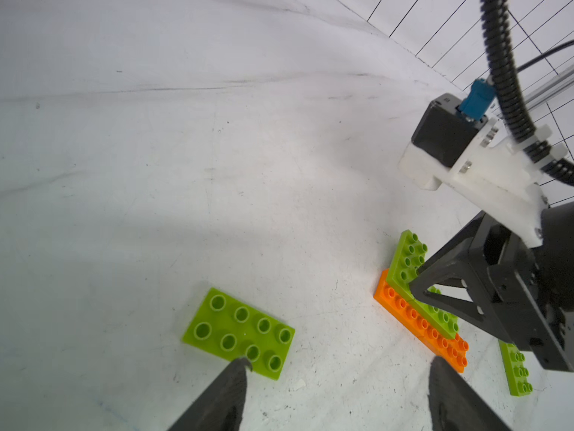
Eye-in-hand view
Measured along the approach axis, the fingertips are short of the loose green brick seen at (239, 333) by 0.048 metres.
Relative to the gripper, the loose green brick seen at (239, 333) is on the left.
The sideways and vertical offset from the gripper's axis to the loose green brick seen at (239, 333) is 0.053 metres left and 0.040 metres down.
